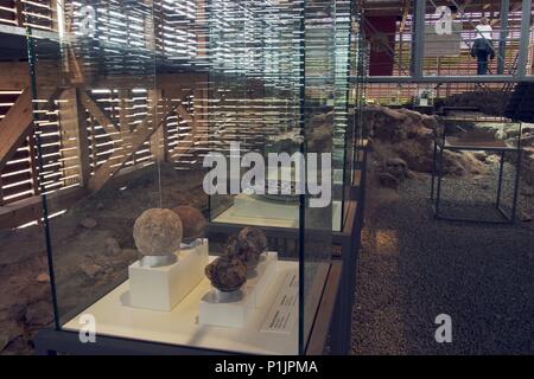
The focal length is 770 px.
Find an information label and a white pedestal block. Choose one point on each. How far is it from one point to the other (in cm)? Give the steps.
Information label: at (284, 307), depth ≈ 193.0 cm
White pedestal block: at (167, 280), depth ≈ 194.9 cm
Difference in the image plane ≈ 30.1 cm
Depth difference = 194.9 - 193.0 = 1.9 cm
Straight-line distance = √(difference in the image plane² + depth difference²) = √(30.1² + 1.9²) = 30.2 cm
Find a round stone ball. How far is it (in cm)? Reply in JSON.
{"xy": [158, 232], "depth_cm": 196.7}
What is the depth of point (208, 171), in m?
2.609
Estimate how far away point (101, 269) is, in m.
2.126
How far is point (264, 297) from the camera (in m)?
1.994
